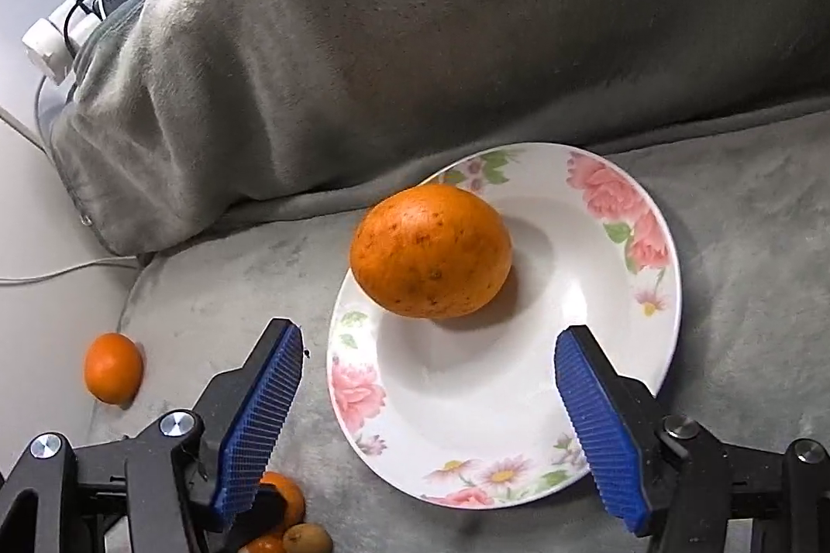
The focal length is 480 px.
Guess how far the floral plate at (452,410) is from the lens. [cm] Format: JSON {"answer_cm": 21.6}
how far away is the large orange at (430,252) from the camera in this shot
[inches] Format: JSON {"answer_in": 7.8}
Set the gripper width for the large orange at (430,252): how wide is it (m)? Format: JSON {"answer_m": 0.073}
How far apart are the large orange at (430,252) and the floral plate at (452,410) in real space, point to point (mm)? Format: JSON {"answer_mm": 82}
